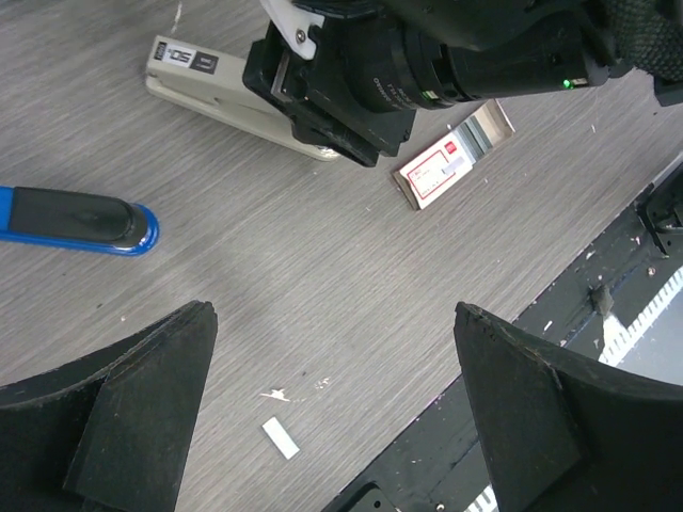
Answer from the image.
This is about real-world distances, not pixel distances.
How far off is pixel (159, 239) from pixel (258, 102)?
11.9 cm
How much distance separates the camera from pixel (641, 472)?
6.0 cm
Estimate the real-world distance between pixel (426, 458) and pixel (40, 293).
32.9 cm
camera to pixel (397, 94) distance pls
19.1 cm
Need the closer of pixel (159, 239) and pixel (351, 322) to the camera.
Pixel (159, 239)
